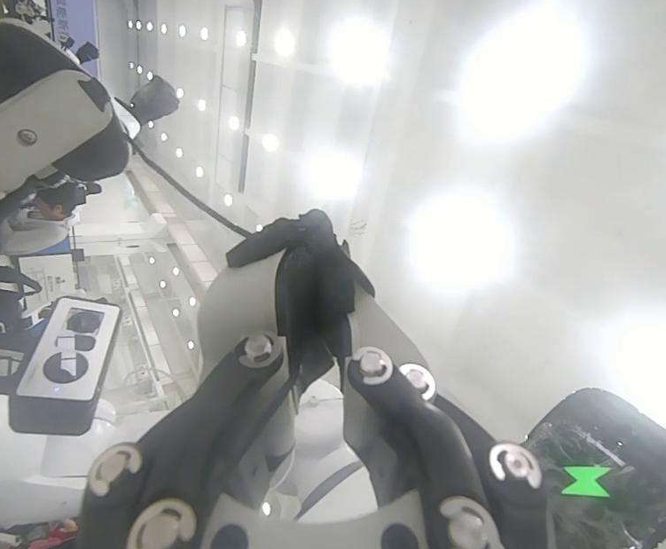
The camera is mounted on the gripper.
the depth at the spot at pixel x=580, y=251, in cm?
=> Somewhere near 374.5cm.
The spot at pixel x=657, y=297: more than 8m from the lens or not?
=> no
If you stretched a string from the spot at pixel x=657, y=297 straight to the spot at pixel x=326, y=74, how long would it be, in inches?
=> Straight line: 177.9in.
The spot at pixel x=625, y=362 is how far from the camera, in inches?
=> The depth is 144.2in.
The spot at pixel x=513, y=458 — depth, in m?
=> Maybe 0.077m.
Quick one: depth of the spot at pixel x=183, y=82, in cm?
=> Around 655.0cm.
